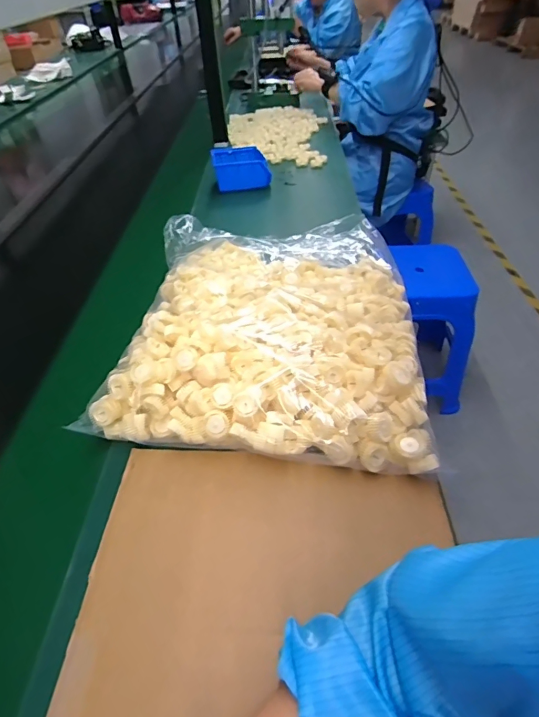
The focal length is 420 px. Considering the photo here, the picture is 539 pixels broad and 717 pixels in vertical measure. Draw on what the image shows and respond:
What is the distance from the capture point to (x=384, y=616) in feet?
0.99

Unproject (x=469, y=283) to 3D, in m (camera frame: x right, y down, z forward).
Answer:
(0.579, -0.217, 1.203)

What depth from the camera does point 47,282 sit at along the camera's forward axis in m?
1.88

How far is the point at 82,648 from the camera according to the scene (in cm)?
37.0

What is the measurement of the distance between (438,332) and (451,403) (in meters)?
0.38

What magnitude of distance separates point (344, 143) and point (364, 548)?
5.094ft

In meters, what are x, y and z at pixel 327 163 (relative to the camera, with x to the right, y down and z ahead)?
(0.160, -0.539, 1.147)

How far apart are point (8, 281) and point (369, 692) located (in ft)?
6.14

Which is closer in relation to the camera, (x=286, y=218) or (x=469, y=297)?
(x=286, y=218)

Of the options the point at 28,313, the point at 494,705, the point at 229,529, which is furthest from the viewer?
the point at 28,313

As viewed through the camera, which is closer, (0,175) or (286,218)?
(286,218)

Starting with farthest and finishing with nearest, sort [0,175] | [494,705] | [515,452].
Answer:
1. [0,175]
2. [515,452]
3. [494,705]

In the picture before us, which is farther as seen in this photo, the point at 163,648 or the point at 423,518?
the point at 423,518

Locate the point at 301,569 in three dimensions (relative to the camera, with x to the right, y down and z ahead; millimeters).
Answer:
(31, 204, 408)

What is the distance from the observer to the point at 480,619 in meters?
0.23

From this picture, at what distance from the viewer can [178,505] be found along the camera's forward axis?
17.65 inches

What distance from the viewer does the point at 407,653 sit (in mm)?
278

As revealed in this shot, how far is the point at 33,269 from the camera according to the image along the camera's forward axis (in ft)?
5.91

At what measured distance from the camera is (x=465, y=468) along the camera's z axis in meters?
1.36

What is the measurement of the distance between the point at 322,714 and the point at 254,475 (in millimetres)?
225

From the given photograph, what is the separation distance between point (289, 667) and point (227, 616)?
93mm

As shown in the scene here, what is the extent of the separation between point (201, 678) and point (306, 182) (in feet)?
3.40

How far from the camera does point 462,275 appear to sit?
4.044 feet
